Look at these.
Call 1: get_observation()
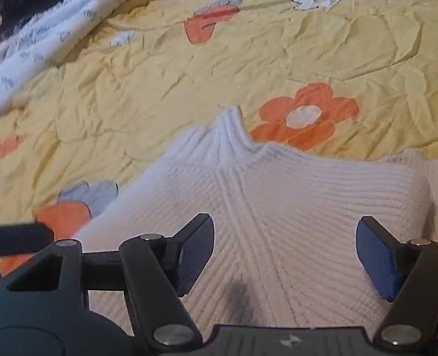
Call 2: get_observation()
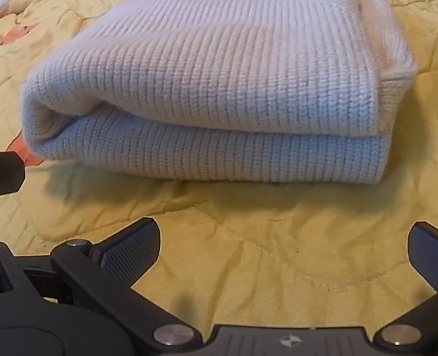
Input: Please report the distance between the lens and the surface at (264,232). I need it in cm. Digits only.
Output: 19.3
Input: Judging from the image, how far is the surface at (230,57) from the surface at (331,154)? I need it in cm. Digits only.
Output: 7.2
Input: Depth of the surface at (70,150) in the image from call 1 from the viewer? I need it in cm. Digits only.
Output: 44.9
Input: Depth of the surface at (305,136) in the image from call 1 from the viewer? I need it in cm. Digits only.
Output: 32.8
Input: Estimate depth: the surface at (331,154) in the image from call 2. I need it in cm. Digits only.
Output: 19.0
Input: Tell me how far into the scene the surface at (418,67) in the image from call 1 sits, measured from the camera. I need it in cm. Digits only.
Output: 34.0
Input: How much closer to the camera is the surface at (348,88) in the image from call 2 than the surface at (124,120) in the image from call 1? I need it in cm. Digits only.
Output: 28.7
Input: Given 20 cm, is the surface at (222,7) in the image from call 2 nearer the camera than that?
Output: No.
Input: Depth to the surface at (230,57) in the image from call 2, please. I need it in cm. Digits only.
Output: 19.0
